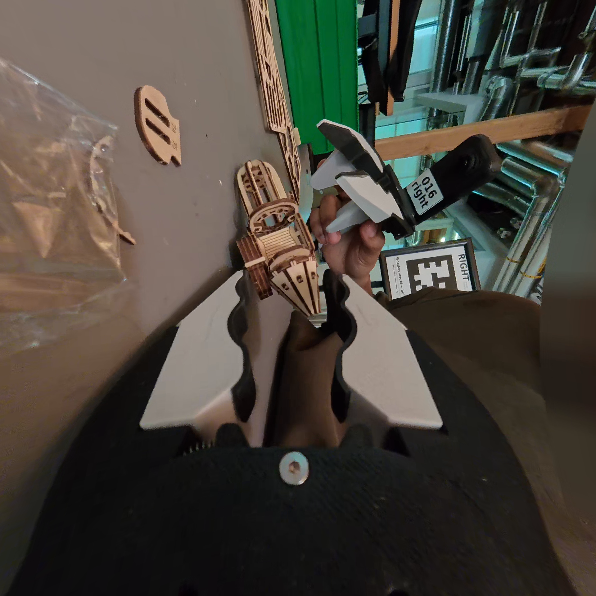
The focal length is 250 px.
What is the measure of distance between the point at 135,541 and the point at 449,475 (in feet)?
0.196

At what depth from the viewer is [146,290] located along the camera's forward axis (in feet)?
0.303

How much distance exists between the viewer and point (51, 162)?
6.3 centimetres

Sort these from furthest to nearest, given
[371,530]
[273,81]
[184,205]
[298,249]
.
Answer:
[273,81], [298,249], [184,205], [371,530]

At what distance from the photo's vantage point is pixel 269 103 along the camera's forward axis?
0.810 feet

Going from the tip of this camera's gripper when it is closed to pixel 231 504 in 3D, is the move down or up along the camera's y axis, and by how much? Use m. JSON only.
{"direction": "down", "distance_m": 0.052}

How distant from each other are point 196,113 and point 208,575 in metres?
0.172

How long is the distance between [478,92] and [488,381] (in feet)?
17.340

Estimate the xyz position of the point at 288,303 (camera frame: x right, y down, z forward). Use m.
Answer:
(-0.012, 0.007, 0.304)

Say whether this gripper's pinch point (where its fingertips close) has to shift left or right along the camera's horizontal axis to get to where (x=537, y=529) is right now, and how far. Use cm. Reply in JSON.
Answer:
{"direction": "right", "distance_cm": 4.4}

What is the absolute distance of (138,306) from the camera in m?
0.089

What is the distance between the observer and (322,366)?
227mm

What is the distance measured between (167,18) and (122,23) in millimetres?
37

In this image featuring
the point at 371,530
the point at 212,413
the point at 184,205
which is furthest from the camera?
the point at 184,205

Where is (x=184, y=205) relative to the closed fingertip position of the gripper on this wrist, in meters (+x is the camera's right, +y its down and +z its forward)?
(-0.053, -0.029, -0.035)

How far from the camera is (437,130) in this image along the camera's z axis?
7.783 ft

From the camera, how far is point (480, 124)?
228.6 cm

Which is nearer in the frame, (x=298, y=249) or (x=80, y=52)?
(x=80, y=52)

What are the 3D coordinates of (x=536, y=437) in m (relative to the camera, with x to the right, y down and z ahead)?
(0.196, 0.115, 0.206)

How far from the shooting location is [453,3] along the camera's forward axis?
419.1 cm

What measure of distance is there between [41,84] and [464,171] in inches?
11.64

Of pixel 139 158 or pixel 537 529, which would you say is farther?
pixel 139 158

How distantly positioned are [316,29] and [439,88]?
6.485 metres

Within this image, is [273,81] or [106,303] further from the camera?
[273,81]

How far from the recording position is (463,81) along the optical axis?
13.776 ft

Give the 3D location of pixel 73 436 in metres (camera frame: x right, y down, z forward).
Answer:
(-0.059, 0.036, 0.066)

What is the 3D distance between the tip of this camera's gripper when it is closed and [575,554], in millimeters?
252
